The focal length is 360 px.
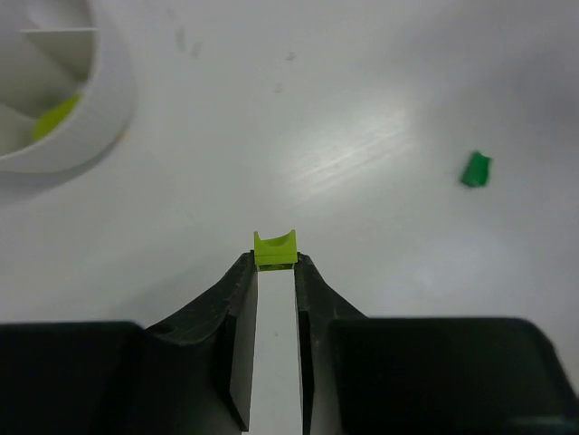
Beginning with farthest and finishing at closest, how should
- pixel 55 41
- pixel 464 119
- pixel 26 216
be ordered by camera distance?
1. pixel 464 119
2. pixel 26 216
3. pixel 55 41

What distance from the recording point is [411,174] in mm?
332

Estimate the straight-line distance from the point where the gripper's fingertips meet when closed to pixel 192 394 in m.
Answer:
0.094

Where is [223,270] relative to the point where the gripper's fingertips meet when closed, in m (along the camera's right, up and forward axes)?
(-0.054, -0.028, 0.163)

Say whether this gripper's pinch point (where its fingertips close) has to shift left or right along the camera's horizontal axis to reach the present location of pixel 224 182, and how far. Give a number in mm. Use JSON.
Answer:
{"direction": "left", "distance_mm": 53}

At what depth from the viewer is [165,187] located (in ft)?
1.003

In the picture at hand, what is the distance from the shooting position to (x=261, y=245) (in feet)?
0.462

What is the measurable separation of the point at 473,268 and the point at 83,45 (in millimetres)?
366

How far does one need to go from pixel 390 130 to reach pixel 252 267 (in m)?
0.247

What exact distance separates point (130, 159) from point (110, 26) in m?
0.105

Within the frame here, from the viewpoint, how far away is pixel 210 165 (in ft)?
1.017

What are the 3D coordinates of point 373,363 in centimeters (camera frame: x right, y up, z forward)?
(0.7, -1.3, 3.1)

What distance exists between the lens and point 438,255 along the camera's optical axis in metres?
0.336

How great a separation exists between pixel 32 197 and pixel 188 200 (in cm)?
12.8

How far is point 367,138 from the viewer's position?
1.070 ft

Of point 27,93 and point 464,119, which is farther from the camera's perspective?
point 464,119

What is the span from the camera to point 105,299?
301 mm

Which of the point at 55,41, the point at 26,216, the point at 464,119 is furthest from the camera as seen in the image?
the point at 464,119

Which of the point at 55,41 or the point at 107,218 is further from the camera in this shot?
the point at 107,218

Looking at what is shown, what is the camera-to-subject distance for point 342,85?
32.3cm

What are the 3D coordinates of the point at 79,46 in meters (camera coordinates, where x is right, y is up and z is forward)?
(-0.138, 0.110, 0.226)

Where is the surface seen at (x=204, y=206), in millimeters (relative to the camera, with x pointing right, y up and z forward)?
(-77, 10, 310)

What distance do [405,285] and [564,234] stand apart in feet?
0.571

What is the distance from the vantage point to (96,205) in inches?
11.77

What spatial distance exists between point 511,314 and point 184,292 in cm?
31.4

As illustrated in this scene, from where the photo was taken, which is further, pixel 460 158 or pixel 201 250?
pixel 460 158

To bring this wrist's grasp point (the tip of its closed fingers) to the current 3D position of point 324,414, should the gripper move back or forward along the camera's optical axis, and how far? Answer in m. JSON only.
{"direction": "back", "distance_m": 0.101}
